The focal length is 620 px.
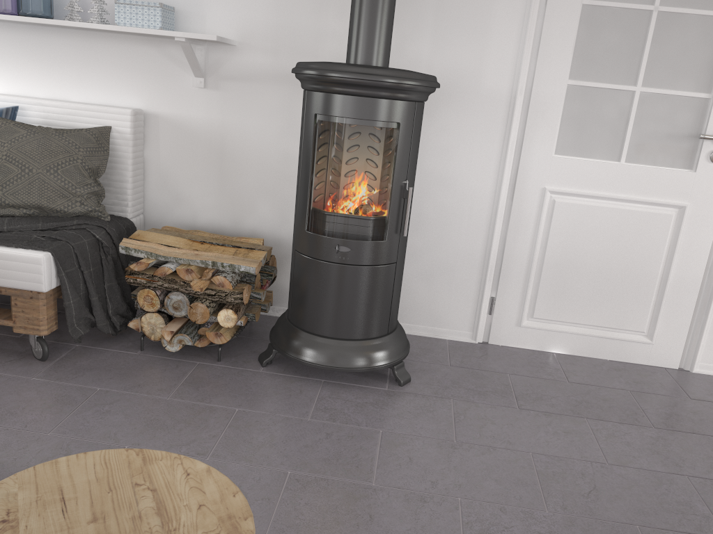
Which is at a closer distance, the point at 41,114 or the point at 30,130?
the point at 30,130

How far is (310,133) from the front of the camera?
7.35 ft

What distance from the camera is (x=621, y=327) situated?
9.35ft

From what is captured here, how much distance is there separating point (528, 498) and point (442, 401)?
580 mm

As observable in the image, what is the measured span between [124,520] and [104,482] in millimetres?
95

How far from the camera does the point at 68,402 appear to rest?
208cm

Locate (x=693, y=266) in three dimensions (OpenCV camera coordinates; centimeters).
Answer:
(150, 0, 274)

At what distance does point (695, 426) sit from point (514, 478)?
918mm

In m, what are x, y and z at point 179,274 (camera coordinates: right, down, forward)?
(-0.68, 0.03, 2.37)

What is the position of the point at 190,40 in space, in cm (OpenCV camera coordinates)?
(-68, -93, 253)

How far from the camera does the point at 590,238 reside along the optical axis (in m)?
2.76

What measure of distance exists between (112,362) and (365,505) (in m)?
1.21

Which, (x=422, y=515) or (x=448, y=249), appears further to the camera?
(x=448, y=249)

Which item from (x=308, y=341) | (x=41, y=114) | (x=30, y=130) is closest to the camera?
(x=308, y=341)

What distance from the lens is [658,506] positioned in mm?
1847

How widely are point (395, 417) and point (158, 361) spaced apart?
3.16 feet

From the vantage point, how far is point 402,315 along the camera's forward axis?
2.95 m

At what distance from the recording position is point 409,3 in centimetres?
258

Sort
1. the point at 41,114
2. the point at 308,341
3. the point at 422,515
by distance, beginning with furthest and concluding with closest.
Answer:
the point at 41,114 → the point at 308,341 → the point at 422,515

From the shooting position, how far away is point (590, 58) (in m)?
2.58

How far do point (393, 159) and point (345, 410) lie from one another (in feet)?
3.01

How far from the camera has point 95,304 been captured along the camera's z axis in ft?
7.98
